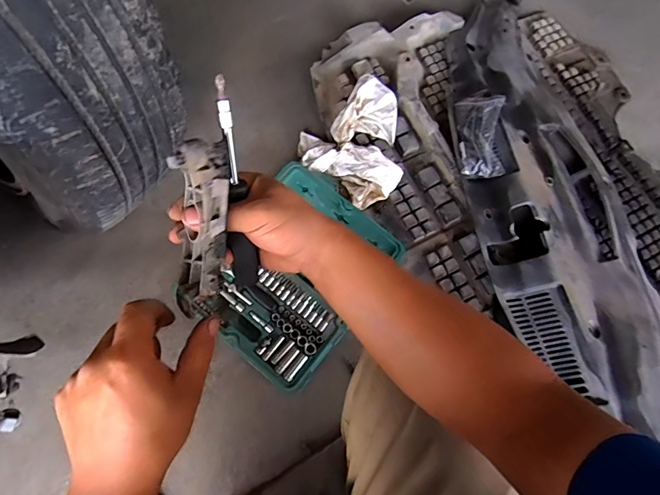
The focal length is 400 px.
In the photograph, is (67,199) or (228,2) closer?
(67,199)

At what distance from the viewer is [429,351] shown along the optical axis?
326mm

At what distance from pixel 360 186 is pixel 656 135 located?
80.0 centimetres

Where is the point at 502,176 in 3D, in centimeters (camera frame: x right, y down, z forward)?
(33.7, -13.9, 80.3)

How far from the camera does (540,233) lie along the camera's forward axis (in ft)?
2.537

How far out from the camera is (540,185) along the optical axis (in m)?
0.824

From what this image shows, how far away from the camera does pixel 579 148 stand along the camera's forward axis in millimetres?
878

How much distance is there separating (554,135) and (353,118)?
432mm

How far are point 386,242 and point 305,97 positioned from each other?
36.2 centimetres

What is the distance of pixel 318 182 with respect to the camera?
794 millimetres

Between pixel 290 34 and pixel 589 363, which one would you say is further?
pixel 290 34

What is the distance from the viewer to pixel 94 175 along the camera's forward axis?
0.429 meters

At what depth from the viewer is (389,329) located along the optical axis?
0.335 meters

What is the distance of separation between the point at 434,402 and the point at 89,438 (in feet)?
0.819

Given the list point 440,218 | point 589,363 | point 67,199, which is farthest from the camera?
point 440,218

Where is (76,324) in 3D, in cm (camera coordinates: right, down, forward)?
(-45.0, 13.6, 69.9)

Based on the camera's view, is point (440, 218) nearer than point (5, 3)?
No

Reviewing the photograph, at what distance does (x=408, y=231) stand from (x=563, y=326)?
31.8 centimetres

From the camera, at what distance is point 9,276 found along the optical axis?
2.287ft

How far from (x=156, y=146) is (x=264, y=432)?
19.46 inches

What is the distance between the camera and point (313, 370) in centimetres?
69.9

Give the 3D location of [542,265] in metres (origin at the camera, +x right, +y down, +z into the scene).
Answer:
(0.388, 0.033, 0.752)

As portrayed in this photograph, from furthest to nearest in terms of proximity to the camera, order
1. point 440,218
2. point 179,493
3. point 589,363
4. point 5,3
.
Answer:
point 440,218 → point 589,363 → point 179,493 → point 5,3
